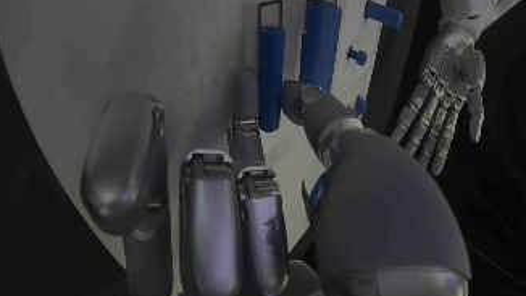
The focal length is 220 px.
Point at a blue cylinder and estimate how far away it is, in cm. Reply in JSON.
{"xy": [325, 18], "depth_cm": 14.1}
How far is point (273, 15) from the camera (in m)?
0.133
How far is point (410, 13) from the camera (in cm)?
46.9
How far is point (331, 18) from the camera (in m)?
0.142
